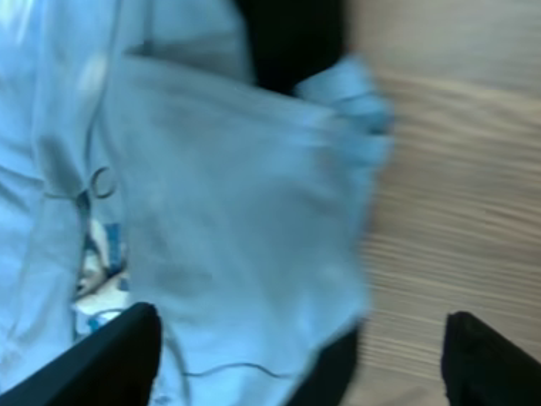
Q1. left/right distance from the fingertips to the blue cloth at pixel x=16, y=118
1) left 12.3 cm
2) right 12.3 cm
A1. 1)

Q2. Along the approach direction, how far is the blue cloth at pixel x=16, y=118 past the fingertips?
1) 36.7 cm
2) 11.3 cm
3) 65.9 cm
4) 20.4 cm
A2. 2)

